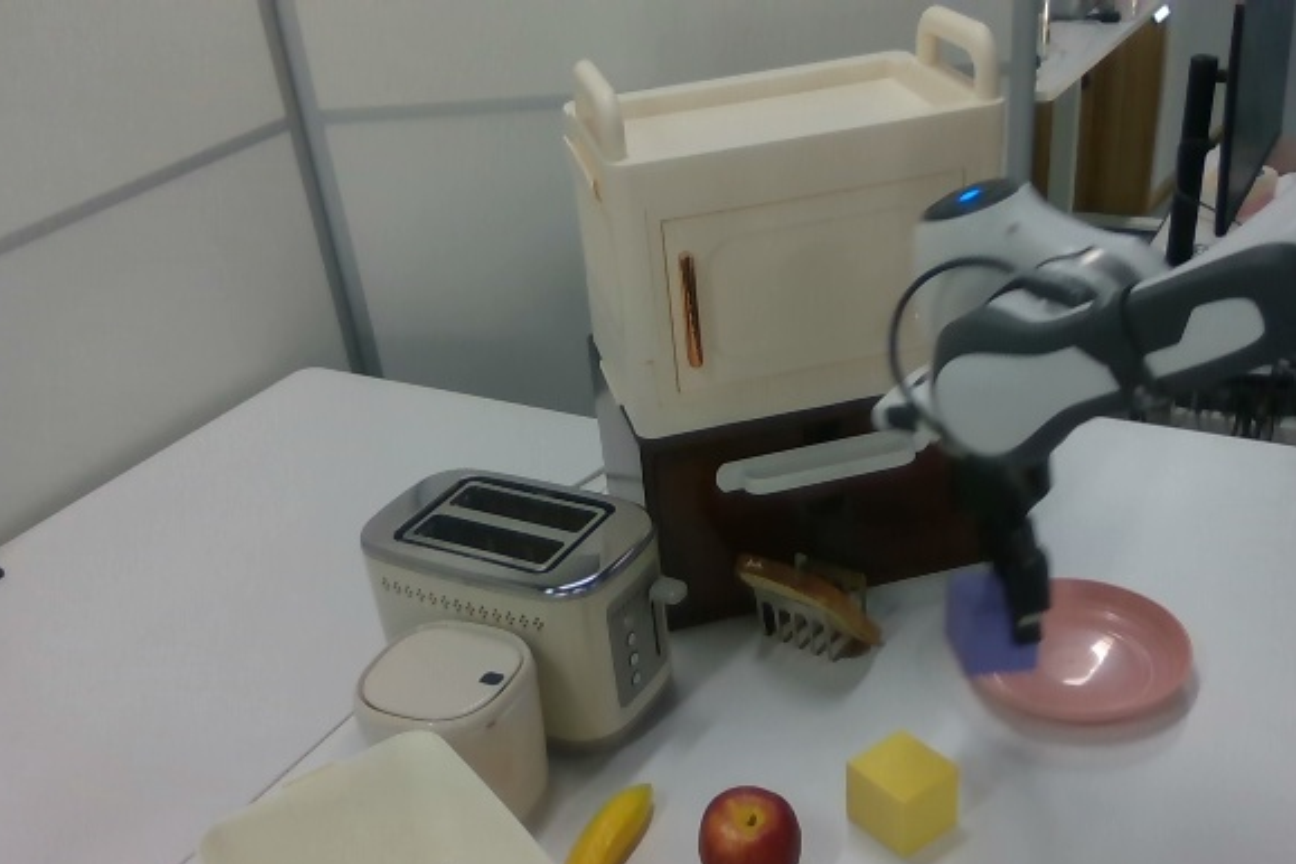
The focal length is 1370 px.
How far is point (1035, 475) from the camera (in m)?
0.99
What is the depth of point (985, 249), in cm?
88.7
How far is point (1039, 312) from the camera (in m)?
0.81
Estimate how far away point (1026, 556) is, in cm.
99.4
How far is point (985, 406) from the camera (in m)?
0.81
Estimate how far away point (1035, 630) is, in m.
1.05
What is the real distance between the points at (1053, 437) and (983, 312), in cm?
8.8
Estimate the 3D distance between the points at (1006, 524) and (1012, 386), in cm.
22.5
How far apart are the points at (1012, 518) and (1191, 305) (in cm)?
30.9
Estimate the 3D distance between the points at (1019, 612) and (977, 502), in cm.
9.0
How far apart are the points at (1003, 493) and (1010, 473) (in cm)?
1.6
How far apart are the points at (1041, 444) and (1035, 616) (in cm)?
26.1
